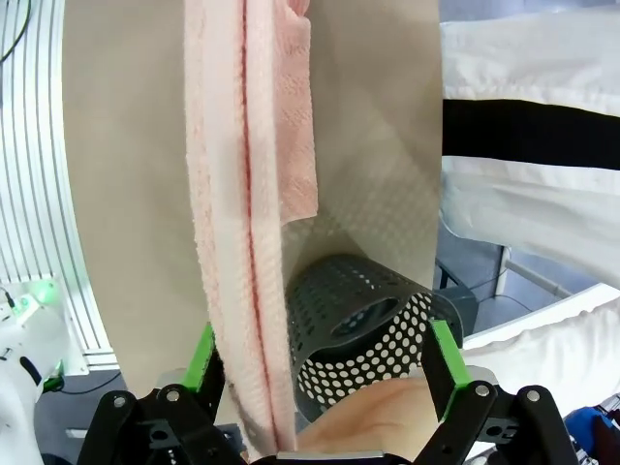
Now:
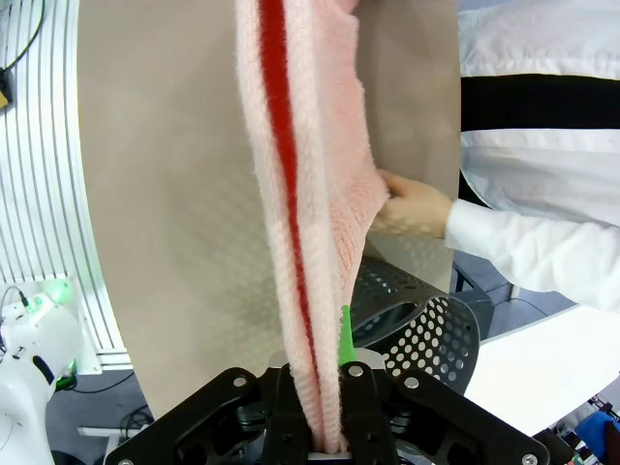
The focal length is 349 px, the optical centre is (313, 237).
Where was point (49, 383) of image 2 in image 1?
[37, 384]
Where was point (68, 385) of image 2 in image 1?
[55, 386]
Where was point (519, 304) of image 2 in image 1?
[504, 301]
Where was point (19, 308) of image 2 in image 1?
[6, 309]
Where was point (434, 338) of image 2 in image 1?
[418, 334]
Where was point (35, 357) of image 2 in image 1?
[22, 358]
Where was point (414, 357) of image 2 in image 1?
[398, 354]
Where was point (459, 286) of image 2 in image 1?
[443, 283]
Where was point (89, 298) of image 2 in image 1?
[75, 299]
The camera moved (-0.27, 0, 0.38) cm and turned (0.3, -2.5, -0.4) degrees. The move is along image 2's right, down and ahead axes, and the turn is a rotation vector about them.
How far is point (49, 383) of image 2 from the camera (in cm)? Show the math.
Same point in image 1: (37, 384)
Lens distortion: too large to triangulate
Depth: about 45.2 cm
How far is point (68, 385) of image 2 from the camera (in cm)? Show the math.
Same point in image 1: (55, 386)
Lens distortion: too large to triangulate
Depth: about 59.8 cm
